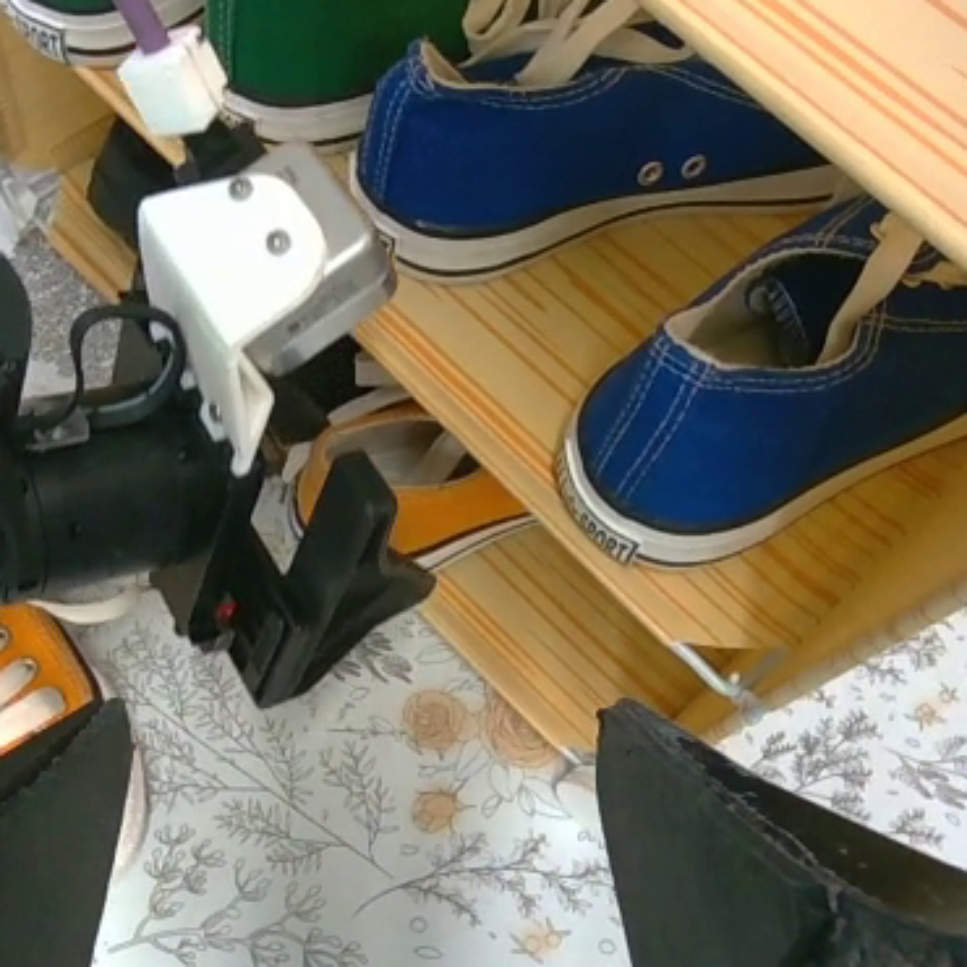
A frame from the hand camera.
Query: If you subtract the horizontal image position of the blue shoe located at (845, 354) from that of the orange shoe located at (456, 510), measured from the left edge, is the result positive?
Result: no
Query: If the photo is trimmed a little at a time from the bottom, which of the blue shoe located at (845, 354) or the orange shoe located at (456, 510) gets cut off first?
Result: the orange shoe
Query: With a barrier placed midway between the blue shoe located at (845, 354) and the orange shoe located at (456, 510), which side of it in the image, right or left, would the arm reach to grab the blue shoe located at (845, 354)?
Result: right
